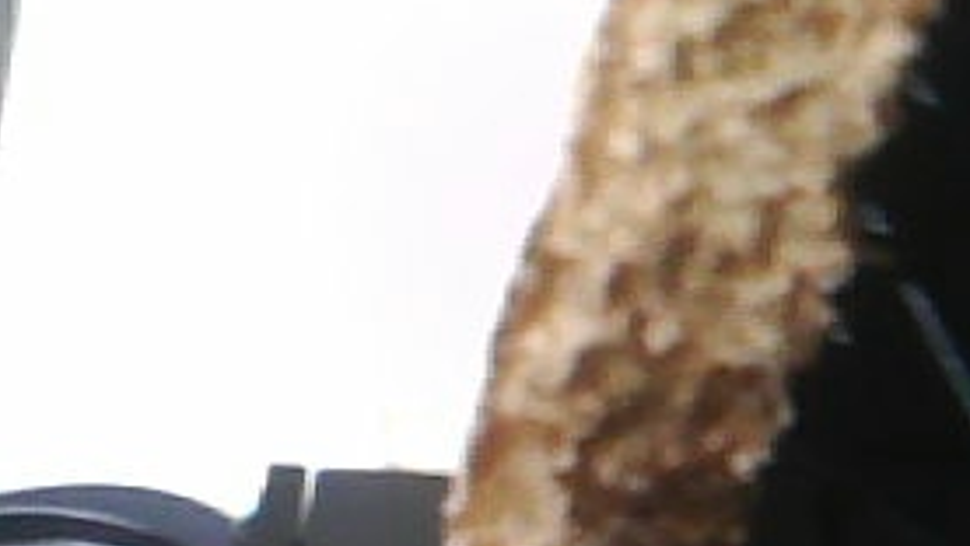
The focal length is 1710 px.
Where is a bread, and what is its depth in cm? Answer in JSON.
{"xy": [800, 127], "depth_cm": 7.5}
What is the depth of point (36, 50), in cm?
48.3
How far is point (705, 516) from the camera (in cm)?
8.4
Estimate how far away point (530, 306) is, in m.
0.080
